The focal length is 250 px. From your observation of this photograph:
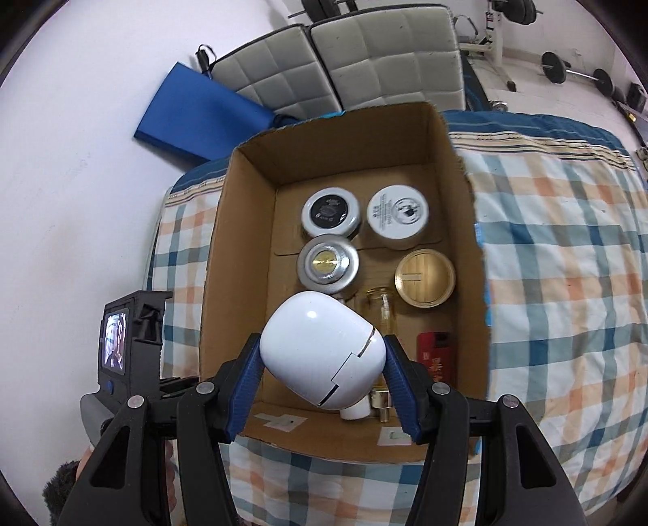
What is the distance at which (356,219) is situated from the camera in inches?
11.56

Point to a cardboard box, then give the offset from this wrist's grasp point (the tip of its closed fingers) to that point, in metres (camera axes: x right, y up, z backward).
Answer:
[243, 227], offset (-0.099, 0.098, -0.175)

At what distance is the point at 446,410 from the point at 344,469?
27.2 cm

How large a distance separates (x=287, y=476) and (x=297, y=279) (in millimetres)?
285

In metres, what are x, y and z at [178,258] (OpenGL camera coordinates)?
(-0.285, 0.034, -0.443)

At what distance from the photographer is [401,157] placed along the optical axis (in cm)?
30.2

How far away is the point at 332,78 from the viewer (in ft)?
1.811

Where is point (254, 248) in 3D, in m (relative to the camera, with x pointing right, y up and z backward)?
(-0.088, 0.036, -0.323)

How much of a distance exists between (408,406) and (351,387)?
0.031 metres

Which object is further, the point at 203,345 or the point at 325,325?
the point at 203,345

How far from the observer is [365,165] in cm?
32.9

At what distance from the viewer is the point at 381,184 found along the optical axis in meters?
0.322

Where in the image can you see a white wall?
(81, 162)

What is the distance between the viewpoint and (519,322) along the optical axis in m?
0.218

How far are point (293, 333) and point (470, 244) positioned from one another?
16.3 centimetres

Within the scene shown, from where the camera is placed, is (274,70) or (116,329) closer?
(116,329)

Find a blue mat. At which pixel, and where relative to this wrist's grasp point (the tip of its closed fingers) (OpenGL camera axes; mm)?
(199,117), offset (-367, 511, -448)

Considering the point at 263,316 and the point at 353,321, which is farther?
the point at 263,316

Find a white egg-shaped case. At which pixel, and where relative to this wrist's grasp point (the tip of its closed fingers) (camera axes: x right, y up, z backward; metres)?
[324,348], offset (0.000, 0.006, 0.028)

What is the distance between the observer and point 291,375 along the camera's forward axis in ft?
0.332

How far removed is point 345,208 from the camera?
0.985ft
